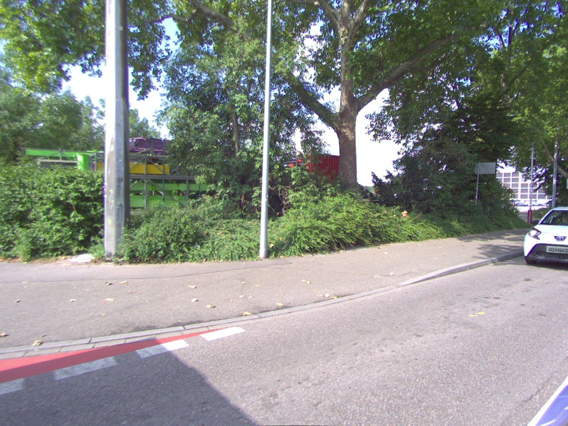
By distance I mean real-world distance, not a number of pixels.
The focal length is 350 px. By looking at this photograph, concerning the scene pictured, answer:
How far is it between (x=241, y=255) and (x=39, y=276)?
12.6ft

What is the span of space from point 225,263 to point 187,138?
3.55 metres

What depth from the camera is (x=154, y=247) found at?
775 cm

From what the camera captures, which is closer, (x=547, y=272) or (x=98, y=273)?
(x=98, y=273)

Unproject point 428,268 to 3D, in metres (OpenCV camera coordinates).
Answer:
(3.18, 1.18, 7.65)

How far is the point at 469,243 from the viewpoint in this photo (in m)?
11.8

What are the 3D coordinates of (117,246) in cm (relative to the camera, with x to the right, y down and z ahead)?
(-344, 66, 744)

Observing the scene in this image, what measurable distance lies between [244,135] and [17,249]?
5.86 metres

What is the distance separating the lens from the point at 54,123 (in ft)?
67.4

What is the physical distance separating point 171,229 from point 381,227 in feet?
22.1

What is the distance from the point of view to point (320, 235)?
30.2ft

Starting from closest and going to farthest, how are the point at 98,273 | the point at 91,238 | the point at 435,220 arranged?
1. the point at 98,273
2. the point at 91,238
3. the point at 435,220

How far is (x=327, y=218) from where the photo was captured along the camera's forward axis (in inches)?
383

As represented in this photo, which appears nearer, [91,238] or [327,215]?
[91,238]

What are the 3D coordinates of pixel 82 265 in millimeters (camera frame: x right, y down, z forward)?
(-4049, 1006, 7247)

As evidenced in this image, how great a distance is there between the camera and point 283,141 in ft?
36.0

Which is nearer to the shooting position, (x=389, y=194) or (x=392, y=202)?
(x=389, y=194)

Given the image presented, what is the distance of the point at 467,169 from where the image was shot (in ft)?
55.8

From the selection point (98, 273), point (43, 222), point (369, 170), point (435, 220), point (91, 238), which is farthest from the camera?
point (369, 170)

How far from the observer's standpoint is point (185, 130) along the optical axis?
9.63 meters

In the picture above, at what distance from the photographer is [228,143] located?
9865mm

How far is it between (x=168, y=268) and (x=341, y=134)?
7.20 metres

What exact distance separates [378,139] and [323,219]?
13.0 metres
